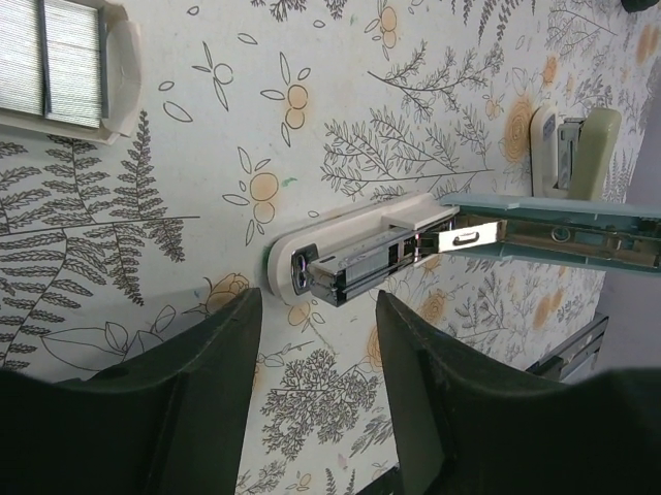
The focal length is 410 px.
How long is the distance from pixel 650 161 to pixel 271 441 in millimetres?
630

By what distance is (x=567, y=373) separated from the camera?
0.552 metres

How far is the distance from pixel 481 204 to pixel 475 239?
0.018 m

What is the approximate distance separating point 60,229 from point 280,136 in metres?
0.080

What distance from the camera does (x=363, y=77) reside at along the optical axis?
0.570 feet

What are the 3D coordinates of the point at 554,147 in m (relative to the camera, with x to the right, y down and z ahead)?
(0.168, -0.075, 0.290)

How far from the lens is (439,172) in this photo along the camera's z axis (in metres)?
0.229

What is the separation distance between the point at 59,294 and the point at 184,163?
54 millimetres

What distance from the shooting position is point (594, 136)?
0.263 meters

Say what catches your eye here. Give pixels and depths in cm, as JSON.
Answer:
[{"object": "olive-gold bar", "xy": [573, 155], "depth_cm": 28.3}, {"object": "stapler", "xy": [355, 251], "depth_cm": 16.9}]

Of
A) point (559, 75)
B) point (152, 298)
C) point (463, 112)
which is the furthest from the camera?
point (559, 75)

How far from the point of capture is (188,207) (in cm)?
13.6

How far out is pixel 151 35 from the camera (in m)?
0.116

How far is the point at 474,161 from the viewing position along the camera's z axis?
0.252 m

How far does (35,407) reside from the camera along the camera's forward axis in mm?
37

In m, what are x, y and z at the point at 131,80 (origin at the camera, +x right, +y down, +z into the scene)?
(-0.051, -0.045, 0.106)

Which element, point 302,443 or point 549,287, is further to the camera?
point 549,287

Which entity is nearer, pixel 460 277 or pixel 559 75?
pixel 460 277
